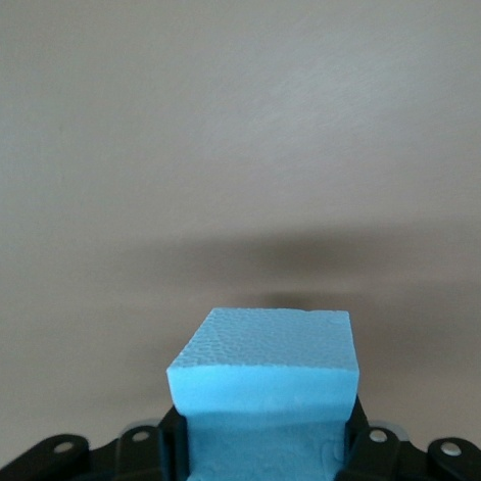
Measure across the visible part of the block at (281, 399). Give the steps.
Actual size ≈ 5.8 cm
Endpoints: (173, 399), (354, 399)
Size in the image = 354 - 173 = 181 px
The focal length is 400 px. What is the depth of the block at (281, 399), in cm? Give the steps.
Distance = focal length × actual size / size in the image = 400 × 5.8 / 181 = 12.8 cm
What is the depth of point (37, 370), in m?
0.266
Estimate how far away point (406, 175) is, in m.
0.226
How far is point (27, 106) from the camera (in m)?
0.227
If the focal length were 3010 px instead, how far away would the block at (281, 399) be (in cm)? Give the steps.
Distance = focal length × actual size / size in the image = 3010 × 5.8 / 181 = 96.5 cm
